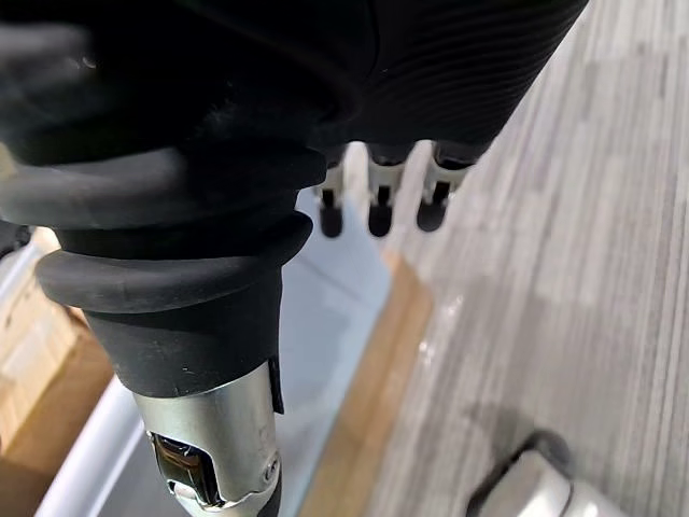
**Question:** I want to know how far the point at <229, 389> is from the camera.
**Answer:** about 7.1 cm

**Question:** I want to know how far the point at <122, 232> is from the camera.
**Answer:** about 4.7 cm

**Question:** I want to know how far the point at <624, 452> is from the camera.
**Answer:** about 42.2 cm

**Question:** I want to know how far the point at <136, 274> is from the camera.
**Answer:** about 4.9 cm

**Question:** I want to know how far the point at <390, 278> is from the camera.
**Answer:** about 48.6 cm

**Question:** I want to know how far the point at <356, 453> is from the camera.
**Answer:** about 50.8 cm

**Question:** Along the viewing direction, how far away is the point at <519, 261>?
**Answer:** about 59.5 cm

